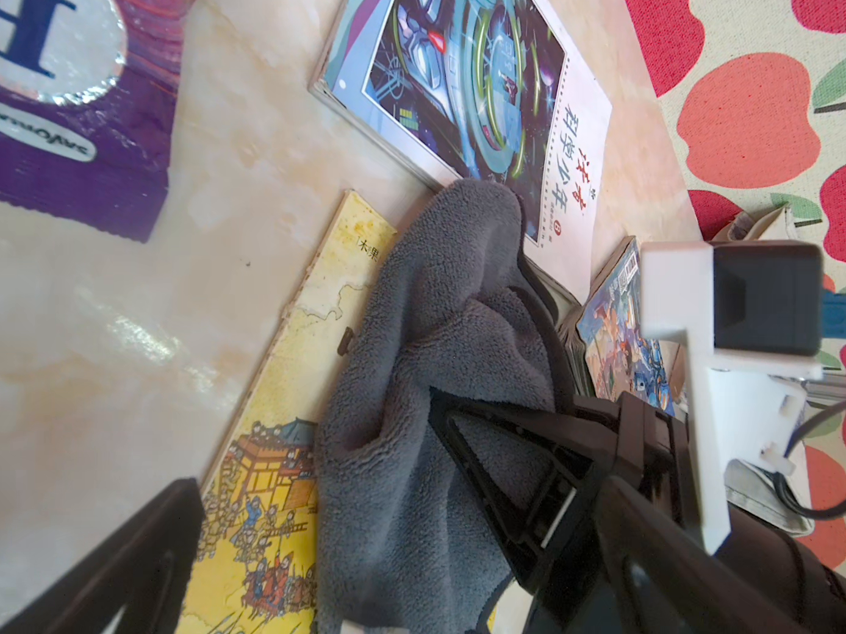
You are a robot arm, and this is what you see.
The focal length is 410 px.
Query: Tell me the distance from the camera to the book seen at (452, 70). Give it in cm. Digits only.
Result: 23.6
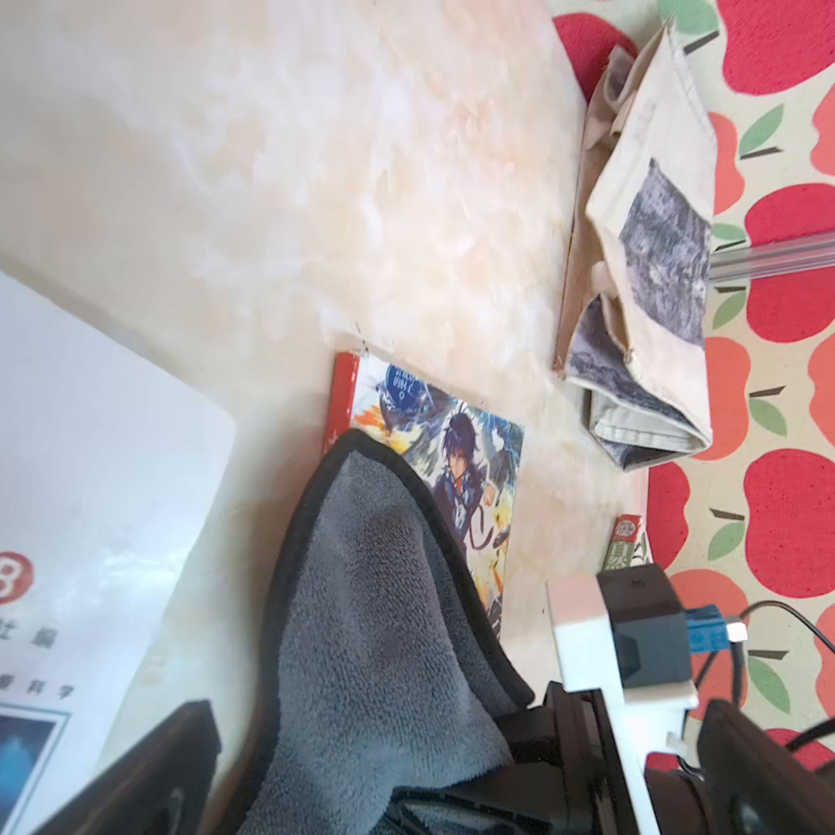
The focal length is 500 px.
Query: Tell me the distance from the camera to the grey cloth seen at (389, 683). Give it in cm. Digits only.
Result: 18.2
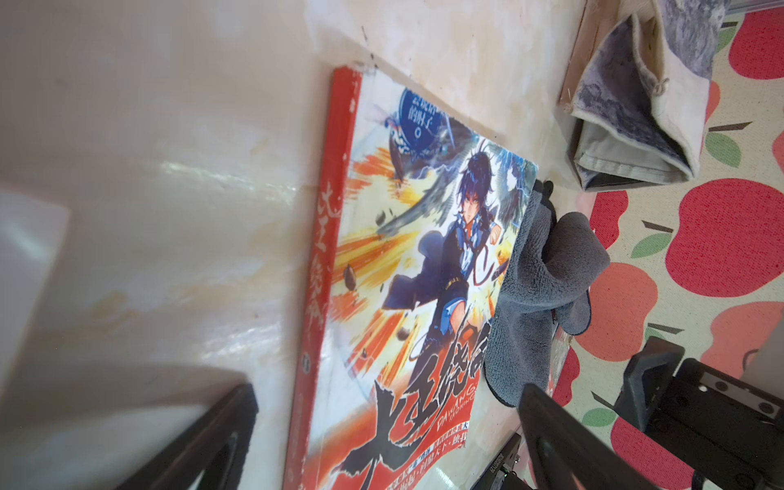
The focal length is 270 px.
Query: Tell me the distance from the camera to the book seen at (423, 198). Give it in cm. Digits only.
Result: 11.5
